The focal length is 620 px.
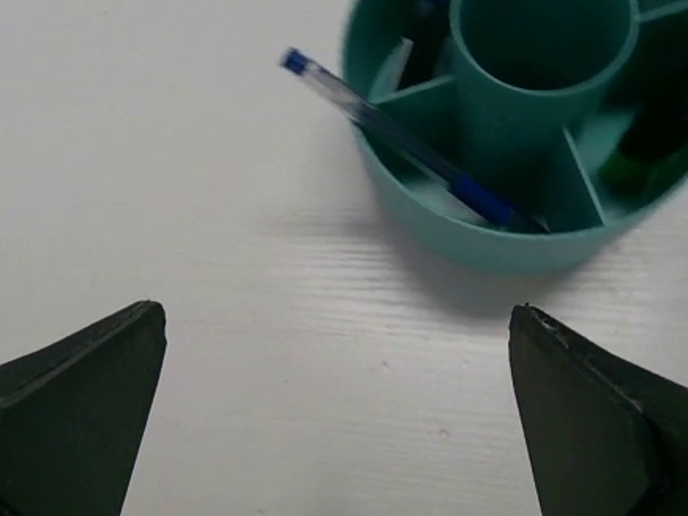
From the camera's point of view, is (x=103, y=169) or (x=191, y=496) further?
(x=103, y=169)

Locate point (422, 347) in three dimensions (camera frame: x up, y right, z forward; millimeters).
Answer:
(-44, 39, 307)

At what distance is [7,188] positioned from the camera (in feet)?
1.18

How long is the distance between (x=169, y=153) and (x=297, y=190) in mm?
78

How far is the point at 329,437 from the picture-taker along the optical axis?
303 millimetres

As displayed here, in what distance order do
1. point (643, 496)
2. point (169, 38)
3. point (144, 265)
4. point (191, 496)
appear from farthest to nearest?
point (169, 38)
point (144, 265)
point (191, 496)
point (643, 496)

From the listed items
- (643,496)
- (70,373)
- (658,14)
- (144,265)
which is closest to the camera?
(643,496)

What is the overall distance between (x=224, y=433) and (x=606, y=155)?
0.759 feet

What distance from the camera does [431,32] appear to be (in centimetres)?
26.5

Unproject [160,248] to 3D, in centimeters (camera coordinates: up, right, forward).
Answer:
(0.5, -10.0, 33.8)

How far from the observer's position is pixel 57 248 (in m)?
0.35

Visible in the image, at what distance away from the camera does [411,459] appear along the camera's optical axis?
296 mm

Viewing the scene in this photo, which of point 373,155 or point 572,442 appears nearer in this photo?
point 572,442

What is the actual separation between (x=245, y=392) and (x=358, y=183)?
0.404ft

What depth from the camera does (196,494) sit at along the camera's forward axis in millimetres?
306

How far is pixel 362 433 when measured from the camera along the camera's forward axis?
302 mm

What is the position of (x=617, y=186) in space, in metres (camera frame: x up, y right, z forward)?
(0.032, 0.122, 0.273)

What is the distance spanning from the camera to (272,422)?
309mm

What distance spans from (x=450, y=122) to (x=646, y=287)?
0.13m

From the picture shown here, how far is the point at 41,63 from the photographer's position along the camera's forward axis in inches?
14.83

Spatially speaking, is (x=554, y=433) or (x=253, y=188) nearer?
(x=554, y=433)

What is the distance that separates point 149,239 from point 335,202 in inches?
4.10

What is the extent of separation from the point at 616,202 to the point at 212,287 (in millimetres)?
204
